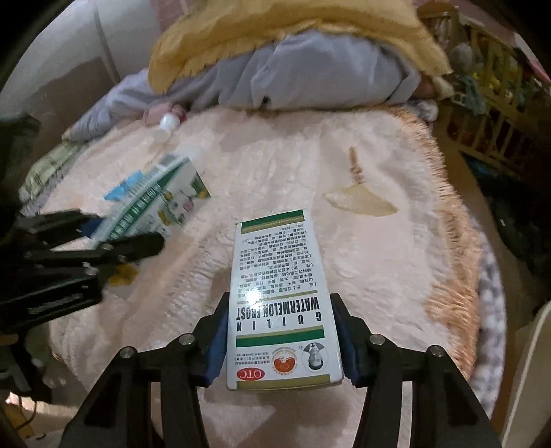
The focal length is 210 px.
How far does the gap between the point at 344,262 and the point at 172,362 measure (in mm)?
129

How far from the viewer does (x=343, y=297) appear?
0.443ft

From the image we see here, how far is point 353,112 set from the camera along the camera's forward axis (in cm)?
25.5

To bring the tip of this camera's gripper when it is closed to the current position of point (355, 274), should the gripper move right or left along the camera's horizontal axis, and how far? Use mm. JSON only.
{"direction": "right", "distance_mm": 55}

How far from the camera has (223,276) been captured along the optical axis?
168 millimetres

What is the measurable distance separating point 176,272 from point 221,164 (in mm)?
172

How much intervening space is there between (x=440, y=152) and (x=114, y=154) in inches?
28.03

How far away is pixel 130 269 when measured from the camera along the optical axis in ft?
0.411

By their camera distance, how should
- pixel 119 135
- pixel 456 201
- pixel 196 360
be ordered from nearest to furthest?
pixel 196 360 → pixel 456 201 → pixel 119 135

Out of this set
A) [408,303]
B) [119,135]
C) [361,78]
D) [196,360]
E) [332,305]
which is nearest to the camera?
[196,360]

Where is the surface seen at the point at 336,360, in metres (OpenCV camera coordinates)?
(0.023, 0.046, 0.073)

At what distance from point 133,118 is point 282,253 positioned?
822mm

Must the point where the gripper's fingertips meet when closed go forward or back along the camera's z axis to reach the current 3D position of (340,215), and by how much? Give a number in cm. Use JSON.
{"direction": "forward", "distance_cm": 5.0}

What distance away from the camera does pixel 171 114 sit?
364 millimetres

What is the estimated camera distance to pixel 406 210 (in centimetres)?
16.9

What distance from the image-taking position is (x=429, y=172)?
172 mm

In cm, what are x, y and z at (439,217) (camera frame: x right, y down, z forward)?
(14.6, -2.4, 15.0)

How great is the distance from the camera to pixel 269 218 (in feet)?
0.437

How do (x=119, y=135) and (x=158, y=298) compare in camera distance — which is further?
(x=119, y=135)

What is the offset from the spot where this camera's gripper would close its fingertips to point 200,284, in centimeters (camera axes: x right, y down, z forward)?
(-6.5, -0.3, 3.8)

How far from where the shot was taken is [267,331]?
0.288 ft

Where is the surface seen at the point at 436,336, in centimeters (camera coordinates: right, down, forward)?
(10.6, 6.2, 10.2)

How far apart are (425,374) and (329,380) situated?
1.50 inches

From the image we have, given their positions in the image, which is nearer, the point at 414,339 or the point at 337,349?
the point at 337,349

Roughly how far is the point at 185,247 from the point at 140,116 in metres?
0.658

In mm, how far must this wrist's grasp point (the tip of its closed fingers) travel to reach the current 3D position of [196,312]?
68
